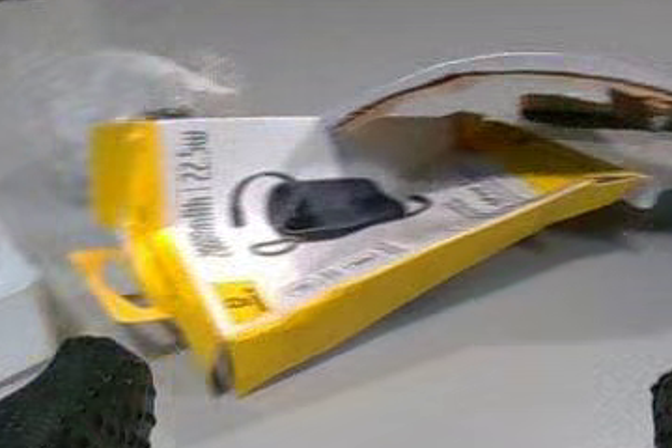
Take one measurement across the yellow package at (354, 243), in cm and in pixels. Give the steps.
Physical size ≈ 17.0 cm
Edge pixels: (77, 265), (539, 230)
Size in pixels = √((539 − 77)² + (265 − 230)²) = 463 px
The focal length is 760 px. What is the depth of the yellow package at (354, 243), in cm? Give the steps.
Distance = focal length × physical size ÷ size in pixels = 760 × 17.0 ÷ 463 = 27.9 cm
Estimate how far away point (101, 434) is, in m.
0.08
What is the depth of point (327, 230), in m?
0.29
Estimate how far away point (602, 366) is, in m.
0.27
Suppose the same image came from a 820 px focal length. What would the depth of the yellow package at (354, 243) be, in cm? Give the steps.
Distance = focal length × physical size ÷ size in pixels = 820 × 17.0 ÷ 463 = 30.1 cm
